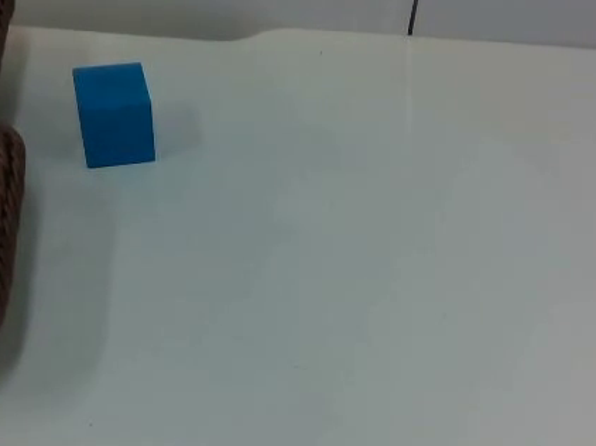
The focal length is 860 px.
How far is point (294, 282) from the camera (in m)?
0.54
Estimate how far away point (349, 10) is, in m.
0.72
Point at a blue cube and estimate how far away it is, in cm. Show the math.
Position in the image: (116, 115)
Edges: (109, 64), (121, 164)
Size in the image = sqrt((121 - 109)**2 + (164 - 64)**2) = 101 px
True size ~ 6.8 cm
Distance from the camera = focal length * true size / size in the image = 860 * 6.8 / 101 = 57.9 cm
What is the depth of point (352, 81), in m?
0.69
